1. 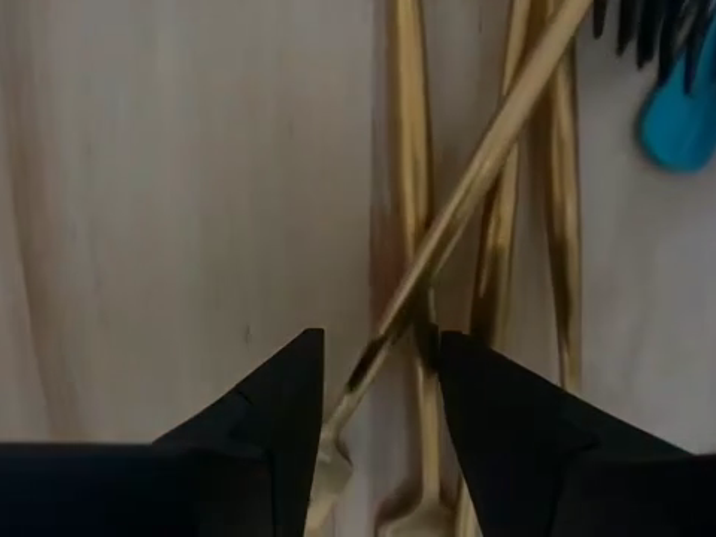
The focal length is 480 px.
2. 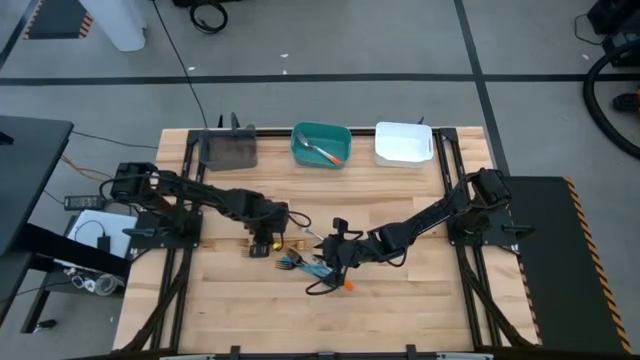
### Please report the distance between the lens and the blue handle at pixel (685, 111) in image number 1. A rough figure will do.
11 cm

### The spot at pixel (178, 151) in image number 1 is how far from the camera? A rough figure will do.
11 cm

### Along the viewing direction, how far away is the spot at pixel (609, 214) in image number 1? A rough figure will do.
12 cm

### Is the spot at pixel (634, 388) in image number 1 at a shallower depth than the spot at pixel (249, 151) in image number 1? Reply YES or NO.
NO

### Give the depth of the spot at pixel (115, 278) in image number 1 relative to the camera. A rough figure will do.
11 cm

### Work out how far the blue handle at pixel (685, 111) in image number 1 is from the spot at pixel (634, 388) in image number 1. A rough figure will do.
7 cm

